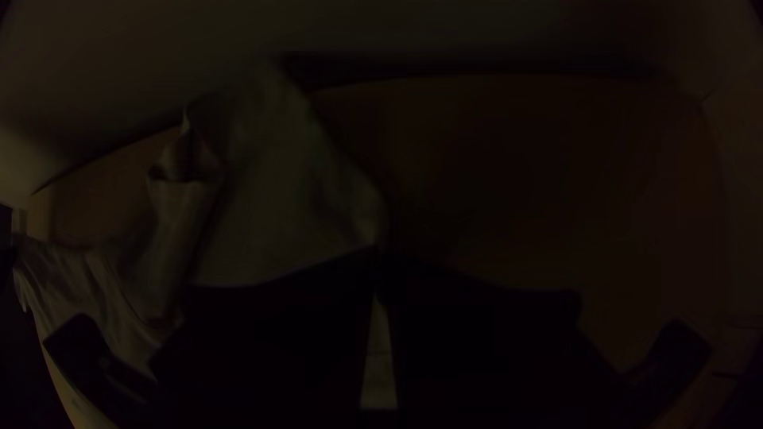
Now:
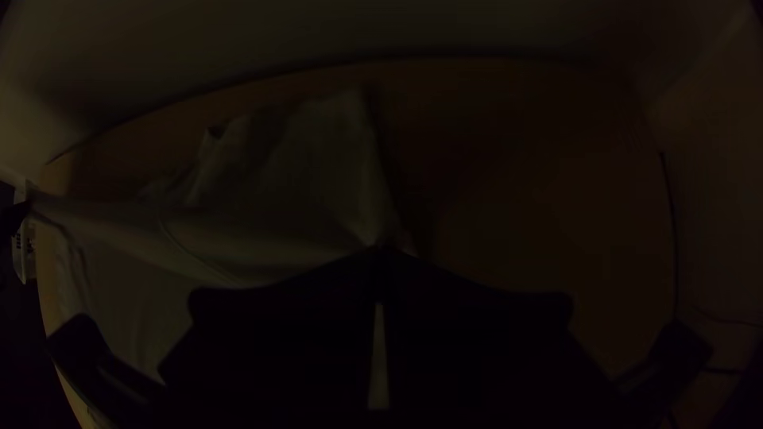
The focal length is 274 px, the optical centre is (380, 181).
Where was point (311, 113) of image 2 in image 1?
[321, 174]
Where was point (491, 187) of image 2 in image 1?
[601, 281]
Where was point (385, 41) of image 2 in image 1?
[435, 38]
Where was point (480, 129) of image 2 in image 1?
[590, 190]
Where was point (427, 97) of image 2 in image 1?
[516, 137]
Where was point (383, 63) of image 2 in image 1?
[438, 75]
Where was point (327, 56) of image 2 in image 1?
[340, 62]
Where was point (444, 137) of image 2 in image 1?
[546, 209]
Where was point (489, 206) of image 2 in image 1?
[596, 307]
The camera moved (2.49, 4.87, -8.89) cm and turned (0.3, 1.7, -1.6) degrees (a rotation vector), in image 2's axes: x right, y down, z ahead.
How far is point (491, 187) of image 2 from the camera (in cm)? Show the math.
Match in image 1: (601, 281)
Lens distortion: too large to triangulate
Depth ≈ 18.8 cm
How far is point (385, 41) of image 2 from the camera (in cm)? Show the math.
Match in image 1: (435, 38)
Lens distortion: too large to triangulate
Depth ≈ 23.3 cm
